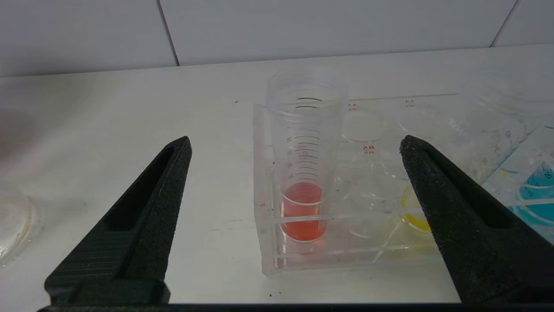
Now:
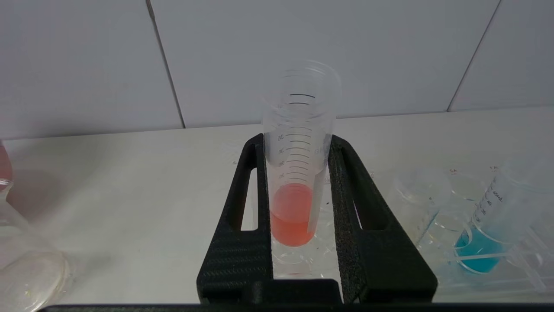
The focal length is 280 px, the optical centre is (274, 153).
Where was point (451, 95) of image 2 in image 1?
[499, 25]
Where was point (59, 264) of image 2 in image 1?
[24, 209]
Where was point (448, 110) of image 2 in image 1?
[492, 45]
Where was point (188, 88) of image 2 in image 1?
[179, 13]
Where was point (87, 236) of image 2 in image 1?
[60, 181]
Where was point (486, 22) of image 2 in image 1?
out of view
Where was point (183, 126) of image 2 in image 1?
[177, 64]
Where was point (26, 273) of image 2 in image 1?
out of view
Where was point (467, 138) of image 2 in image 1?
[516, 76]
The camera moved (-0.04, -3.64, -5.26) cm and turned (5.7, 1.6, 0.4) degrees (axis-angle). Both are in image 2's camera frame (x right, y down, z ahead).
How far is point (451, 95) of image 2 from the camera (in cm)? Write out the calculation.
Match in image 1: (499, 25)
Lens distortion: small
Without the rotation = (499, 25) rotated by (-5.7, -1.6, -0.4) degrees = (477, 58)
Disparity in y = 58 − 95 = -37 px
Pixels from centre = 58 − 153 = -95 px
Depth = (focal length × move down − pixels from centre × move ahead) ÷ disparity = (280 × (-3.64) − (-95) × (-5.26)) ÷ (-37) = (-1019.2 − 499.7) ÷ (-37) = -1518.9 ÷ (-37) = 41.1 cm
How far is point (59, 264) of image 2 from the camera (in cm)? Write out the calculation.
Match in image 1: (24, 209)
Lens distortion: small
Without the rotation = (24, 209) rotated by (-5.7, -1.6, -0.4) degrees = (3, 242)
Disparity in x = 3 − 59 = -56 px
Pixels from centre = 3 − 274 = -271 px
Depth = (focal length × move right − pixels from centre × move ahead) ÷ disparity = (280 × (-0.04) − (-271) × (-5.26)) ÷ (-56) = (-11.2 − 1425.46) ÷ (-56) = -1436.66 ÷ (-56) = 25.7 cm
